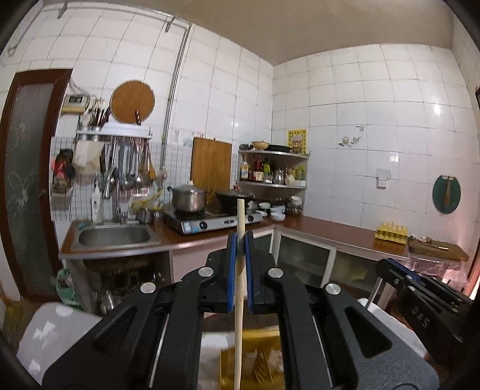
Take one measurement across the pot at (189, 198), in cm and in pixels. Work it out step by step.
Real size ≈ 18.9 cm
Opposite edges: (184, 184), (191, 212)
Apparent size = √((191 − 184)² + (212 − 184)²) = 29 px
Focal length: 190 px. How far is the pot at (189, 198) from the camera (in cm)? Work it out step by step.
Depth = focal length × real size / apparent size = 190 × 18.9 / 29 = 123.8 cm
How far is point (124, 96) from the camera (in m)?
1.06
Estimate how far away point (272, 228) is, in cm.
149.7
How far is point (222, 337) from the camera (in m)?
0.35
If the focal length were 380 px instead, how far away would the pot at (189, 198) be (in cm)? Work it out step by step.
Depth = focal length × real size / apparent size = 380 × 18.9 / 29 = 247.7 cm
